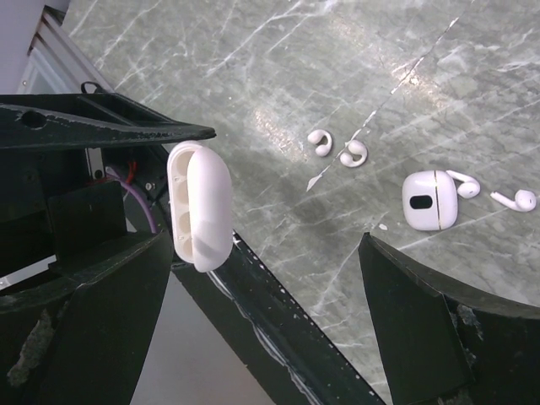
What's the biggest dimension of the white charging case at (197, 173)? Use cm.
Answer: 6.9 cm
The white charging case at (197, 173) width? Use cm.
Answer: 3.2 cm
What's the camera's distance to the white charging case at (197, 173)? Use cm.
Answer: 16.2 cm
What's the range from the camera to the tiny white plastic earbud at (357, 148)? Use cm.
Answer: 32.9 cm
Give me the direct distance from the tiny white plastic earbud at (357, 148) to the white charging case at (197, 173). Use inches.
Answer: 8.2 in
